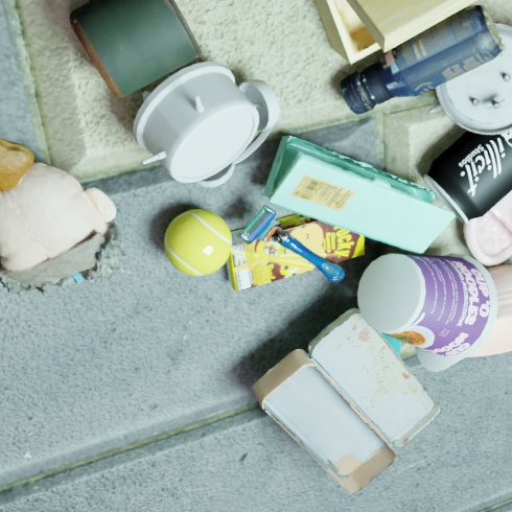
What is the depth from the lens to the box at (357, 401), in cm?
107.8
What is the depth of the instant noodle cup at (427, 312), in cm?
103.5
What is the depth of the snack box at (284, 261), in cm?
101.0
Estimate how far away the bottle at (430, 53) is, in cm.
92.6
